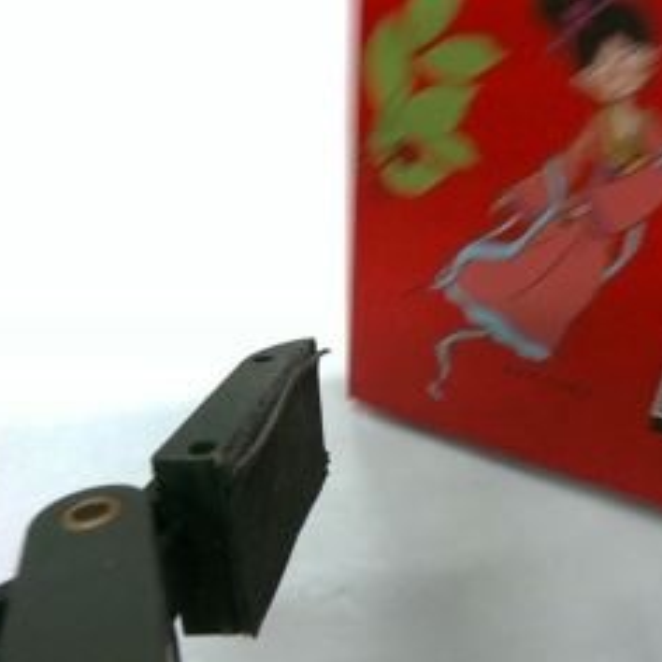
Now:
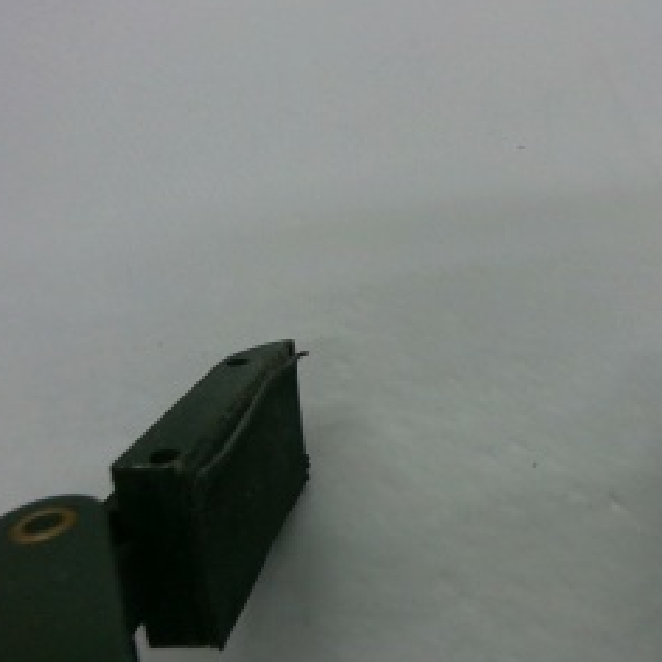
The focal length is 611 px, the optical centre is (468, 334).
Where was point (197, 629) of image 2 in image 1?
on the gripper
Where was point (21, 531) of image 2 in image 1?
on the gripper
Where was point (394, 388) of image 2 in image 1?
hidden
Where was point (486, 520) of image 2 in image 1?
hidden
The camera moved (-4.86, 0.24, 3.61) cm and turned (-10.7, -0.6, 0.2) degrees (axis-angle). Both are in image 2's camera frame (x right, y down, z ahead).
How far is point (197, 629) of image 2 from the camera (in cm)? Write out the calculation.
In image 1: it moves with the camera, so can't triangulate
Depth: about 6.3 cm
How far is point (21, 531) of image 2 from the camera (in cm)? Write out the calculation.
In image 1: it moves with the camera, so can't triangulate
Depth: about 5.9 cm
